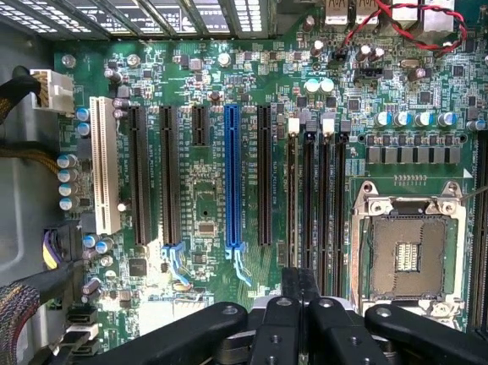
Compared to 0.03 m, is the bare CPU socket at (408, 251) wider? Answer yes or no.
Yes.
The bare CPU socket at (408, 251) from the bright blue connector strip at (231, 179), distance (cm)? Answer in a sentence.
A straight line from the bare CPU socket at (408, 251) to the bright blue connector strip at (231, 179) would be 12.7 cm long.
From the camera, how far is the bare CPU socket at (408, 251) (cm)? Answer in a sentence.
The bare CPU socket at (408, 251) has a depth from the camera of 22.1 cm.
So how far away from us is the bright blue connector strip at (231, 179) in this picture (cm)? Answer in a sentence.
The range from the camera to the bright blue connector strip at (231, 179) is 21.2 cm.
